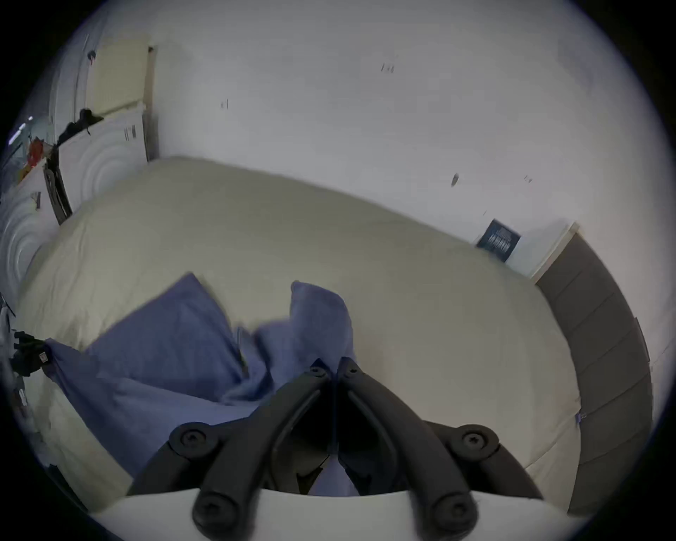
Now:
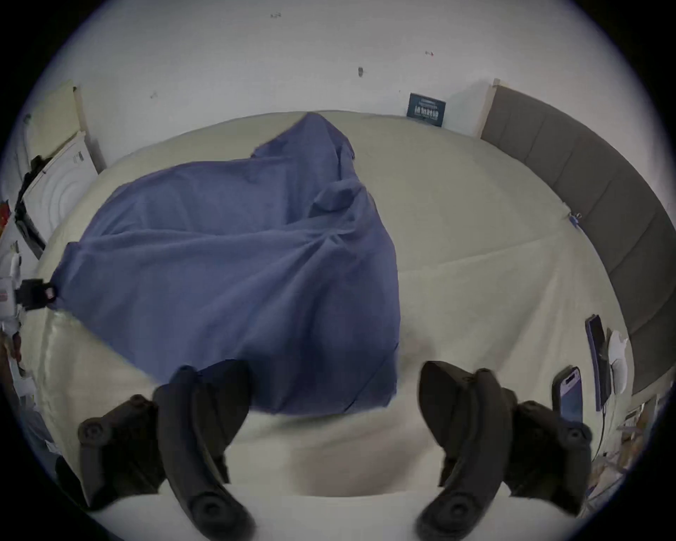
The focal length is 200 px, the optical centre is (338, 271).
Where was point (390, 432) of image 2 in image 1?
out of view
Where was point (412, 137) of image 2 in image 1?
[486, 314]
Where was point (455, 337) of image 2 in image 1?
out of view
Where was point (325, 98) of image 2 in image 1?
[406, 198]
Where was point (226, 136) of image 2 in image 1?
[288, 230]
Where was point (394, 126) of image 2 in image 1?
[471, 282]
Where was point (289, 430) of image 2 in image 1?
out of view
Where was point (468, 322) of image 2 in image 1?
out of view
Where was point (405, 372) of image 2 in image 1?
out of view
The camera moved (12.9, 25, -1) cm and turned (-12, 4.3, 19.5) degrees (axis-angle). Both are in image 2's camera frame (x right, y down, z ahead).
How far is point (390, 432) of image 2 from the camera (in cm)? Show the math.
Same point in image 1: out of view, so can't triangulate
Estimated depth ≈ 10.1 cm
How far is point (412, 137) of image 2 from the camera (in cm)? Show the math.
Same point in image 1: (486, 314)
Lens distortion: too large to triangulate
Estimated depth ≈ 42.2 cm
